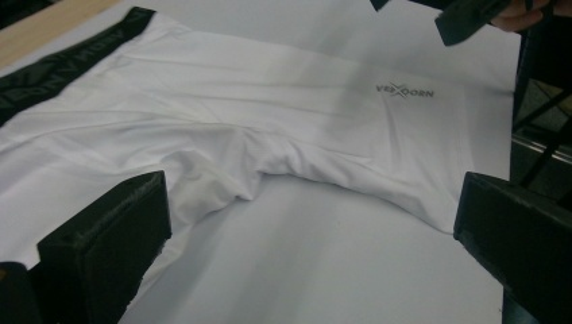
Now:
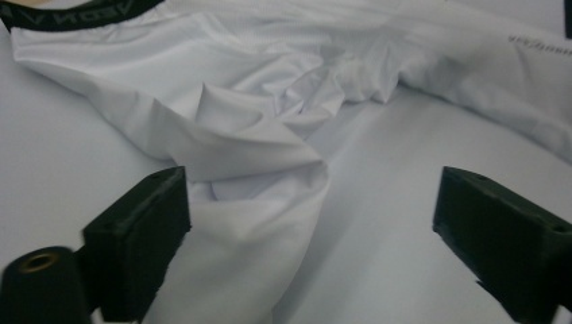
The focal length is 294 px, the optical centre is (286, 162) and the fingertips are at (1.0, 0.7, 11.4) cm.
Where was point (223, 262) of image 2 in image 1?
out of view
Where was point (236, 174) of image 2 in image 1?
out of view
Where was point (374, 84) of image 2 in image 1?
[236, 186]
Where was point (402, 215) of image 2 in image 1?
out of view
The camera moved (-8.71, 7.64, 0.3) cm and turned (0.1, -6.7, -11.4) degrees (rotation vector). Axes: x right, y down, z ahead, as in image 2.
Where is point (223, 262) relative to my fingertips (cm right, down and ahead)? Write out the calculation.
In image 1: out of view, so can't triangulate
Depth by eye ≈ 15.4 cm
Right of the camera = (x - centre x) · depth / focal length = (223 - 286) · 15.4 / 294 = -3.3 cm
Down from the camera = (y - centre y) · depth / focal length = (262 - 162) · 15.4 / 294 = 5.2 cm
From the fingertips = (right, down, depth) - fingertips = (-3.3, 5.2, 15.4) - (1.0, 0.7, 11.4) = (-4.3, 4.5, 4.0) cm
Between the fingers? no
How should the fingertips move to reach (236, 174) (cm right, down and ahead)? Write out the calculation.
In image 1: out of view, so can't triangulate
Depth by eye ≈ 17.5 cm
Right of the camera = (x - centre x) · depth / focal length = (236 - 286) · 17.5 / 294 = -3.0 cm
Down from the camera = (y - centre y) · depth / focal length = (174 - 162) · 17.5 / 294 = 0.7 cm
From the fingertips = (right, down, depth) - fingertips = (-3.0, 0.7, 17.5) - (1.0, 0.7, 11.4) = (-4.0, 0.0, 6.1) cm
Between the fingers? no
